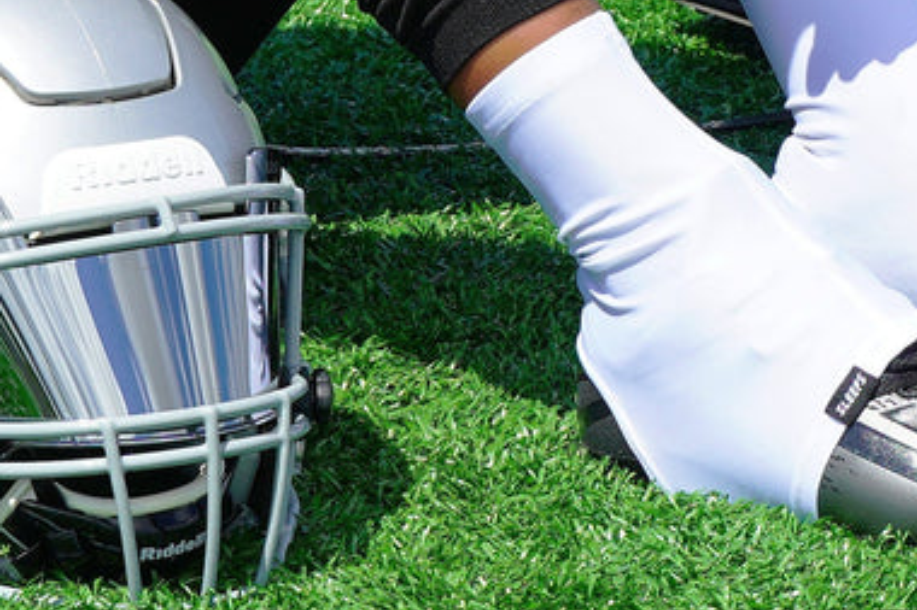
<question>How broad is the white sock located at (x=691, y=273)? Report lengths in meters. Tell me briefly.</question>
<answer>Looks like 0.13 metres.</answer>
<question>Can u tell how long the white sock located at (x=691, y=273) is
Report lengths in meters. Answer in a sentence.</question>
<answer>It's about 0.26 metres long.</answer>
